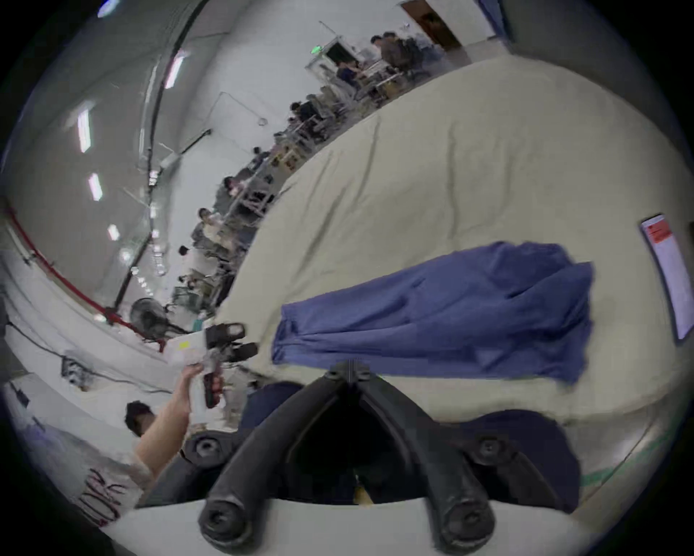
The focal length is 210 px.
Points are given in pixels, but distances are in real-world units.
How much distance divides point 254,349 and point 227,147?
10179 millimetres

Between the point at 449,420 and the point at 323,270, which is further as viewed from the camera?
the point at 323,270

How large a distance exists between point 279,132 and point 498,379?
808.6cm

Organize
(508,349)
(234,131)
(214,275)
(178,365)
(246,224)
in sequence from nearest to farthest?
(508,349) < (178,365) < (246,224) < (214,275) < (234,131)

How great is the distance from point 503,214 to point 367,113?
14.507 ft

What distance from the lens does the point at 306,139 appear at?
437.9 centimetres

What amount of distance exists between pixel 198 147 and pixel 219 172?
5.975 ft

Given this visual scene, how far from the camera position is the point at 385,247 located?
0.39 metres

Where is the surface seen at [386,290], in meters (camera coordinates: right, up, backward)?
(0.064, -0.019, -0.326)

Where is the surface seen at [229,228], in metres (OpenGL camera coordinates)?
(-1.658, 0.698, -2.545)

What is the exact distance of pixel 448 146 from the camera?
393 millimetres

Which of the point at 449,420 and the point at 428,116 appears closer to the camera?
the point at 449,420

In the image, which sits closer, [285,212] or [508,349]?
[508,349]

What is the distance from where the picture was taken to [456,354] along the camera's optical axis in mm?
213

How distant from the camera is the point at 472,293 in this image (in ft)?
0.73

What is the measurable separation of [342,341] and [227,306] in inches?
42.45

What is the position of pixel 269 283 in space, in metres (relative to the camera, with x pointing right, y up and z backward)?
(-0.288, -0.021, -0.726)

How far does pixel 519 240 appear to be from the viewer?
211 mm

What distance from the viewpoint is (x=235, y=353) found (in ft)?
1.30

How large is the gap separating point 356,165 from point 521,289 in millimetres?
686

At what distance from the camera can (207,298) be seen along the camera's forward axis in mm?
4132

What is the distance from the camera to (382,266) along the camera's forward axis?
0.37 m

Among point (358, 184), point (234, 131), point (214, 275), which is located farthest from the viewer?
point (234, 131)
